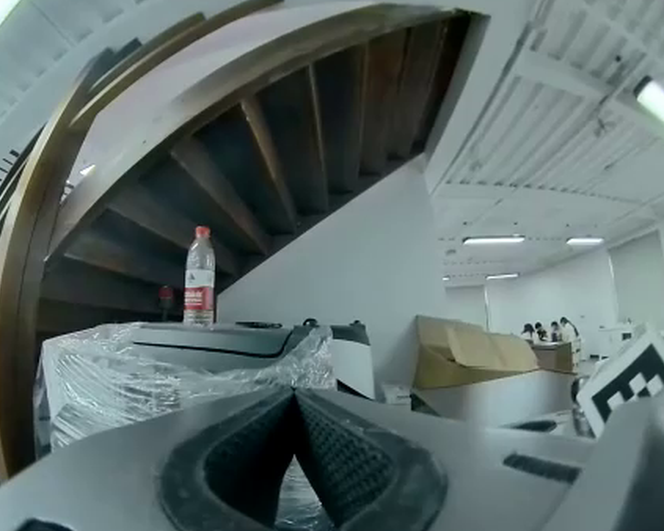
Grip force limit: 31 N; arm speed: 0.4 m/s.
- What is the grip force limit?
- The grip force limit is 31 N.
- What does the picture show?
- A gripper's view of a large indoor space with a wooden staircase, a plastic bottle standing on a partly plastic-wrapped object, an open cardboard box and a few people in the background.
- Please identify which of the point at (162, 314) and the point @ (175, 362) is nearest the camera.
- the point @ (175, 362)
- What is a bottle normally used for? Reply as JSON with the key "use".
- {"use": "holding drinks"}
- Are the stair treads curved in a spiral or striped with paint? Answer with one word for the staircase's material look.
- Wooden
